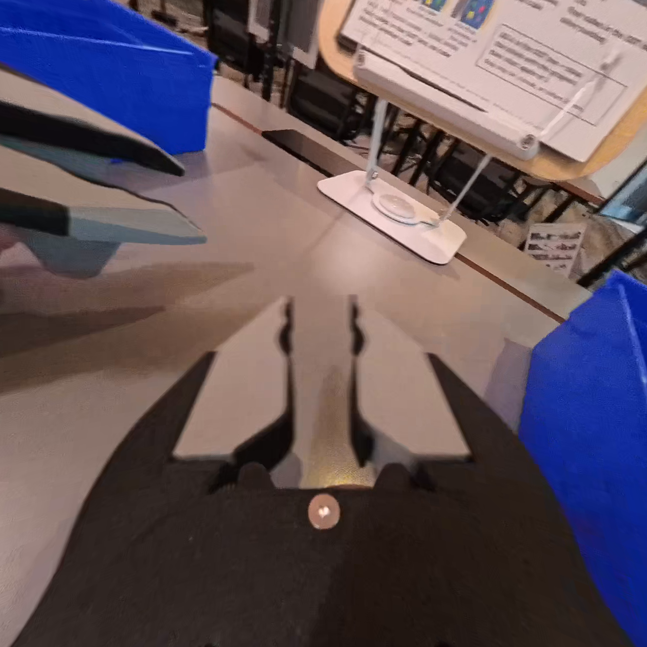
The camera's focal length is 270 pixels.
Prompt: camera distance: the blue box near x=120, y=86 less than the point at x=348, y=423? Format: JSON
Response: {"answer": false}

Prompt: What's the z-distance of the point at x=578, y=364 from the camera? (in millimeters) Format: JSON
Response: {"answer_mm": 208}

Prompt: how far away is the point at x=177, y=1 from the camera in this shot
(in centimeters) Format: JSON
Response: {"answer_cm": 486.3}

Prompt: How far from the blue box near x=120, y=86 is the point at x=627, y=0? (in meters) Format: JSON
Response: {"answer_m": 0.447}

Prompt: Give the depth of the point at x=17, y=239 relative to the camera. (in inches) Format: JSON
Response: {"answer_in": 4.8}

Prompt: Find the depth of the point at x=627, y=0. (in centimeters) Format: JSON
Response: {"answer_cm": 22.8}

